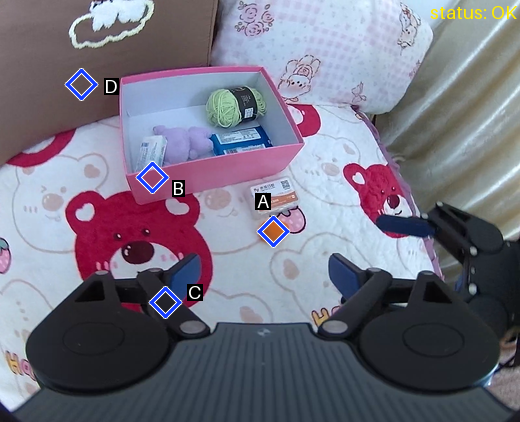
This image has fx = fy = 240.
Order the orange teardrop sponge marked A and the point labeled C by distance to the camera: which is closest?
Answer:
Comparing the orange teardrop sponge marked A and the point labeled C, the smaller distance from the camera belongs to the point labeled C.
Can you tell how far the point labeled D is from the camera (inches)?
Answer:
The distance from the camera to the point labeled D is 11.8 inches.
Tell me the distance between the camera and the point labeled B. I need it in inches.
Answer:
From the lens, the point labeled B is about 12.0 inches away.
